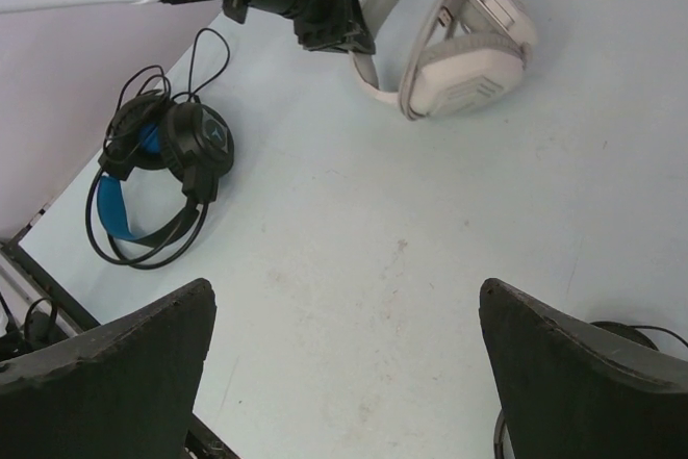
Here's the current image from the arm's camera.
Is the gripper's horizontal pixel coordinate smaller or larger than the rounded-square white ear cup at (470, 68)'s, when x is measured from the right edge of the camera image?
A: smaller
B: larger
B
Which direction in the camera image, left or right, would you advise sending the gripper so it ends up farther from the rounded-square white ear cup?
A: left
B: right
A
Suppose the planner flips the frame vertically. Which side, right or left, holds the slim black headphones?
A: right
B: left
B
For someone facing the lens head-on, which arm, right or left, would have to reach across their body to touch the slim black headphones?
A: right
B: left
B
